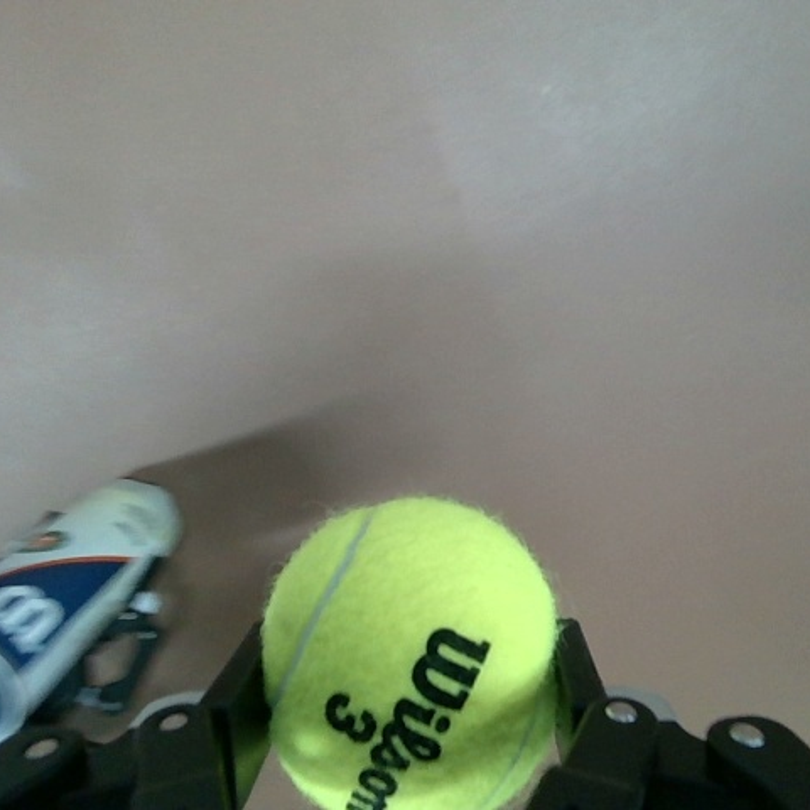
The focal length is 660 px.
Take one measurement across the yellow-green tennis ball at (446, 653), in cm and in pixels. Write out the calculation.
Physical size ≈ 5.6 cm
Opposite edges: (264, 653), (552, 653)
Apparent size = 552 − 264 = 288 px
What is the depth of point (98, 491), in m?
0.477
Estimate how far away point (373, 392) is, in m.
0.492
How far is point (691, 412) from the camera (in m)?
0.496
